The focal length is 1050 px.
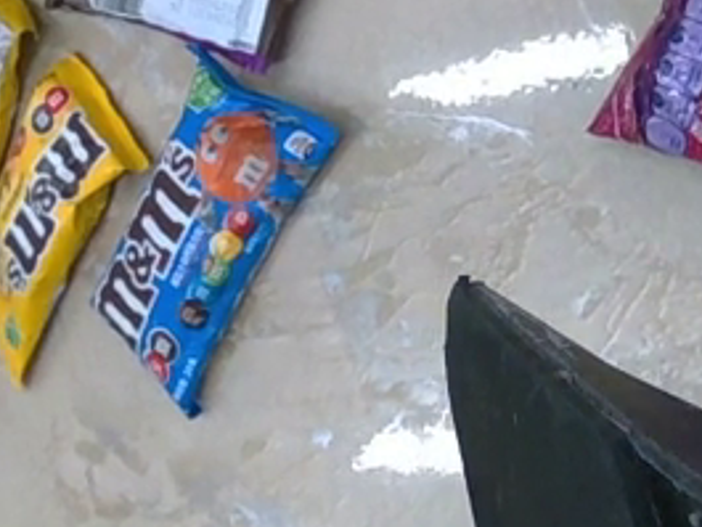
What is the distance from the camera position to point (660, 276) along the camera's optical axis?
290mm

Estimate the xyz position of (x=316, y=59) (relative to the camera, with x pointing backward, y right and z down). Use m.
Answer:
(-0.346, -0.012, -0.068)

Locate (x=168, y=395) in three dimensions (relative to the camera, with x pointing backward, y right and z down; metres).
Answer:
(-0.401, -0.071, 0.051)

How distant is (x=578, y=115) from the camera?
297 mm

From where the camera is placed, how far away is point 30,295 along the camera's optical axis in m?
0.417

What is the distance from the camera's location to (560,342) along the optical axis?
0.120 metres

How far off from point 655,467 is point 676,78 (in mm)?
182

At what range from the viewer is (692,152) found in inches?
10.03

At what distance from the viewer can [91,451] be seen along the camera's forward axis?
429mm

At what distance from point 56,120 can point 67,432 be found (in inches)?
5.25

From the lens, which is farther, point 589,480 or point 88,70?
point 88,70

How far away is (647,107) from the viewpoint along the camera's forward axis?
258mm

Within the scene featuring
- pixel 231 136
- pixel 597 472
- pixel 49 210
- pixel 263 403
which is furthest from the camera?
pixel 49 210

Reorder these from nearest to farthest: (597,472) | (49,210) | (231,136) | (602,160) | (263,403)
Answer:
(597,472), (602,160), (231,136), (263,403), (49,210)

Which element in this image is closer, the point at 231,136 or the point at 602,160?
the point at 602,160

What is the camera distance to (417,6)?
323 mm

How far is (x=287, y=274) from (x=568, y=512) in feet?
0.870

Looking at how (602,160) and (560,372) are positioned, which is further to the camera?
(602,160)

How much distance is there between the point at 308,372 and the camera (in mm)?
361

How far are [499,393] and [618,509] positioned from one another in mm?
35

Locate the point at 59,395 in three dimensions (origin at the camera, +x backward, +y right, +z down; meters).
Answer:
(-0.438, -0.124, 0.056)

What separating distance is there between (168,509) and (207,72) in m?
0.171

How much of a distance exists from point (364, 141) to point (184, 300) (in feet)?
0.278
